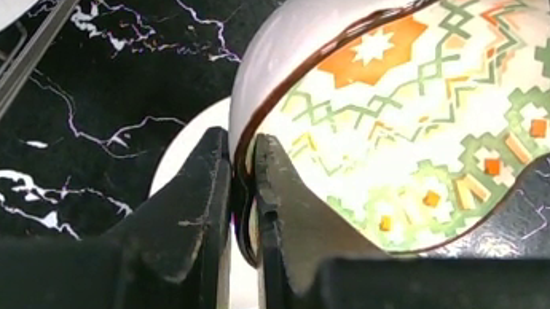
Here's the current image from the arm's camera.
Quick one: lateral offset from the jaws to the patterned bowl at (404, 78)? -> That's 4.2 cm to the right.
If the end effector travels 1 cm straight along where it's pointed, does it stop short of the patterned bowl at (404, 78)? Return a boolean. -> true
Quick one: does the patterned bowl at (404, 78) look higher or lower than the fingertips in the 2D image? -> The patterned bowl at (404, 78) is higher in the 2D image.
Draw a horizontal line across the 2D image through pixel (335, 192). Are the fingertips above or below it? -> The fingertips appear above pixel (335, 192) in the 2D image.
